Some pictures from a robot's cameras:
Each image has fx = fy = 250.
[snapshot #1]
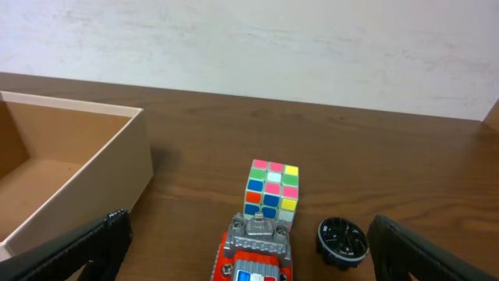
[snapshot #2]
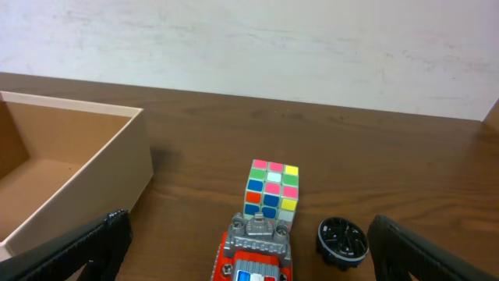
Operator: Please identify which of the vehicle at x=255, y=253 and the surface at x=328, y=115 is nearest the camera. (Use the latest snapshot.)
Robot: The vehicle at x=255, y=253
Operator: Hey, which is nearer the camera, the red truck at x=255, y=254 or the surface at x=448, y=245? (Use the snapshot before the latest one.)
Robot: The red truck at x=255, y=254
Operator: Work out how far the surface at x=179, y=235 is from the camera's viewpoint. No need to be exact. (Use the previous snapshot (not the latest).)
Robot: 0.27m
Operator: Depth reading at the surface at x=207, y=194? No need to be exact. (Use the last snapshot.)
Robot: 0.33m
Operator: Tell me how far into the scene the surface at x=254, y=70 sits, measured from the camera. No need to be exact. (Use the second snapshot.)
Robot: 0.57m
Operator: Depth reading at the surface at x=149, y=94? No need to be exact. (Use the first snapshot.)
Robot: 0.58m
